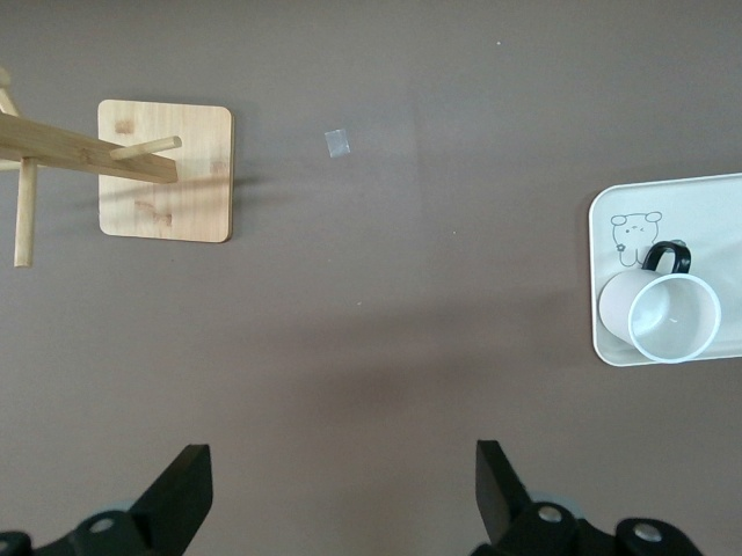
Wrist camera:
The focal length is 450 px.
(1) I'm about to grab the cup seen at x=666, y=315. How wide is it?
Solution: 9.6 centimetres
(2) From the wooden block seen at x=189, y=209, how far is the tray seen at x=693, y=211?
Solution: 60.2 centimetres
